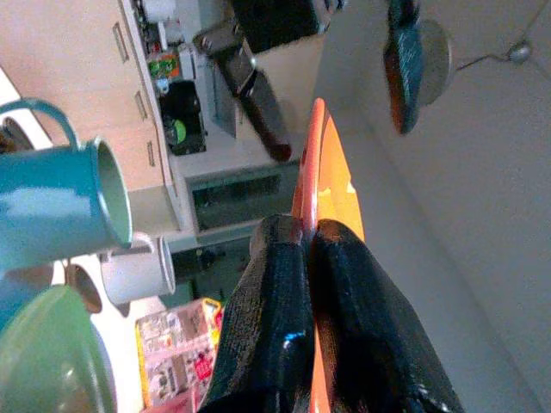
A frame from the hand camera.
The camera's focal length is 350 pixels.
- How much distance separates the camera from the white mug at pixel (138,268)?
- About 44.9 cm.
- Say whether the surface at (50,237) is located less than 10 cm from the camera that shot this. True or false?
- False.
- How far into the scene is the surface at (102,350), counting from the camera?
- About 38.4 cm.
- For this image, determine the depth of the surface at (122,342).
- About 46.4 cm.
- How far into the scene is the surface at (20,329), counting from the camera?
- About 21.0 cm.
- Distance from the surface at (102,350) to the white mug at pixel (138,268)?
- About 10.4 cm.
